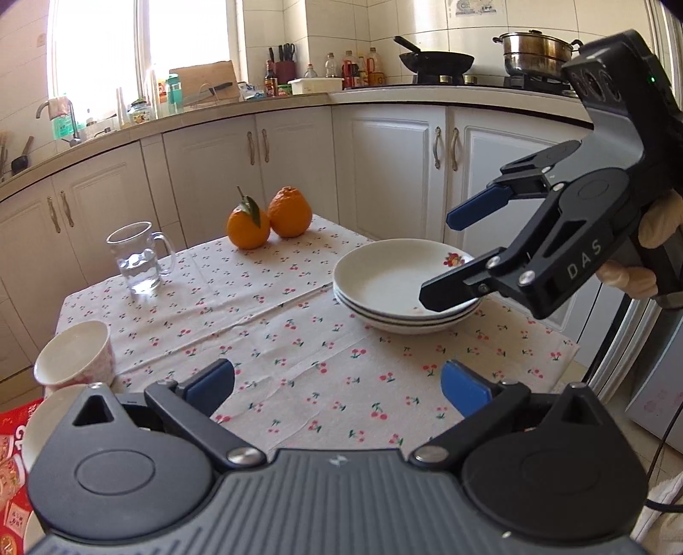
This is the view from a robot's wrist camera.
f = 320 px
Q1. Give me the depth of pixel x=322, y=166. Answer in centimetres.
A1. The estimated depth of pixel x=322, y=166 from the camera is 142 centimetres.

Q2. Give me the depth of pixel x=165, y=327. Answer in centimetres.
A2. The estimated depth of pixel x=165, y=327 from the camera is 37 centimetres.

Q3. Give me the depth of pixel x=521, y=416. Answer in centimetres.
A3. The estimated depth of pixel x=521, y=416 from the camera is 8 centimetres.

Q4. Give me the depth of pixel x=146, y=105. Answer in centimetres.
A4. The estimated depth of pixel x=146, y=105 from the camera is 114 centimetres.

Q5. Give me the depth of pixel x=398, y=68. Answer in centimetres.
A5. The estimated depth of pixel x=398, y=68 from the camera is 143 centimetres.

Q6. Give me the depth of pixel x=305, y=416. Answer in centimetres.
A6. The estimated depth of pixel x=305, y=416 from the camera is 26 centimetres.

